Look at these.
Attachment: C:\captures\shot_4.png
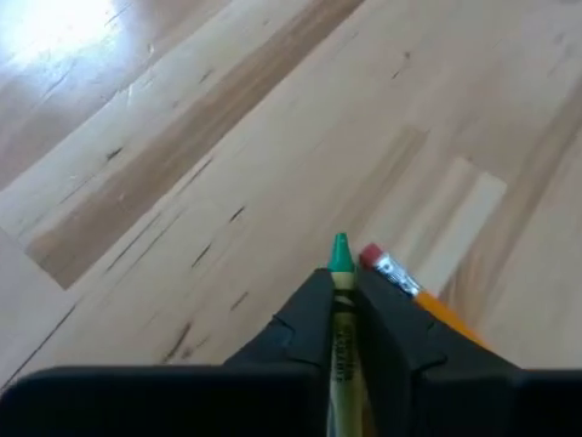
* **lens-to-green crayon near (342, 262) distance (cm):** 10.8
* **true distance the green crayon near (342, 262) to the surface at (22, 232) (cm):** 9.7
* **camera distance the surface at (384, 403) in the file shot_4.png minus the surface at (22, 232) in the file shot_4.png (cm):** -4.5
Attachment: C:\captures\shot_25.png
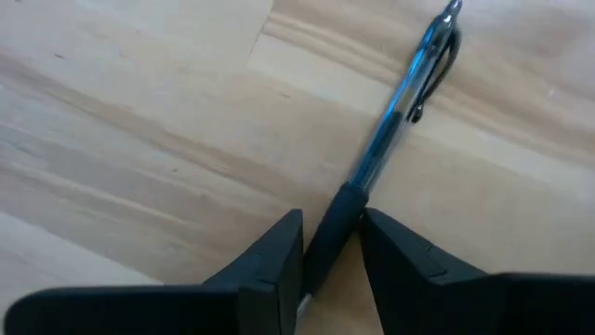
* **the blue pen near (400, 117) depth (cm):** 10.3
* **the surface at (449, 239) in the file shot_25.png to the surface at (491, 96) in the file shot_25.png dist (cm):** 5.5
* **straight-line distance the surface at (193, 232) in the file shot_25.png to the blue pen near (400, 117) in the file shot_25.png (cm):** 7.9
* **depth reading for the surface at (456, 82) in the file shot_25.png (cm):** 11.0
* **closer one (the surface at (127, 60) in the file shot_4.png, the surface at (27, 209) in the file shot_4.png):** surface at (27, 209) in the file shot_4.png
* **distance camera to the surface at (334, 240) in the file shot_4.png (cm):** 11.6
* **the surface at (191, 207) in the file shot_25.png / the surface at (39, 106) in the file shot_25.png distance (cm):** 6.3
